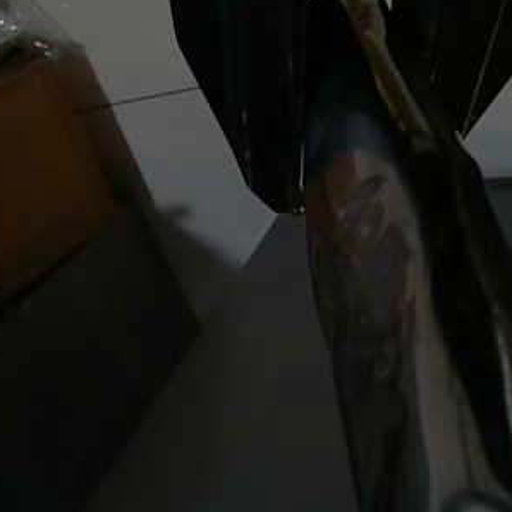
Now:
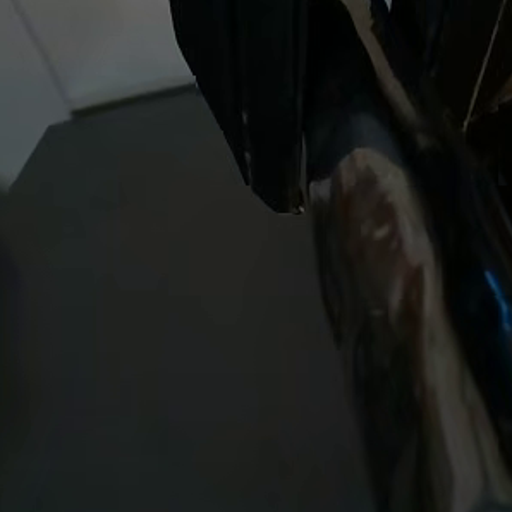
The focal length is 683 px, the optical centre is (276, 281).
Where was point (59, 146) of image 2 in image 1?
[289, 234]
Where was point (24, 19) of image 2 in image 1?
hidden
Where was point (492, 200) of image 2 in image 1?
on the gripper
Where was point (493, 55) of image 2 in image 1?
on the gripper
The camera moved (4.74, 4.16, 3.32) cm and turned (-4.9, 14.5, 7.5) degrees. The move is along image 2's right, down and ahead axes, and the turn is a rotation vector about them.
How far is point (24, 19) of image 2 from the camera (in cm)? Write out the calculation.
In image 1: hidden, so can't triangulate
Estimated depth ≈ 85.1 cm
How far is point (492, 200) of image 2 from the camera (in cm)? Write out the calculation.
In image 1: it moves with the camera, so can't triangulate
Estimated depth ≈ 6.2 cm
